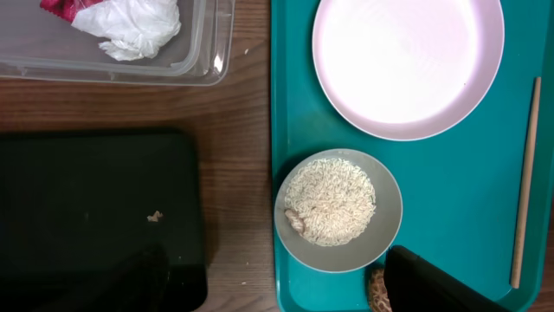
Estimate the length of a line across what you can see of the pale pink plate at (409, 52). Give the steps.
Actual size ≈ 17.8 cm
Opposite edges: (316, 70), (497, 70)
Size in the image = 497 − 316 = 181 px
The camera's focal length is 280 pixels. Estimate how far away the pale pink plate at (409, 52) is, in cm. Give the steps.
Distance = focal length × actual size ÷ size in the image = 280 × 17.8 ÷ 181 = 27.5 cm
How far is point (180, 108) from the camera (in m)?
0.288
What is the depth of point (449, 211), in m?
0.316
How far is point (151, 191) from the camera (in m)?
0.295
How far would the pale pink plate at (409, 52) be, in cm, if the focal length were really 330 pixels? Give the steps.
Distance = focal length × actual size ÷ size in the image = 330 × 17.8 ÷ 181 = 32.5 cm
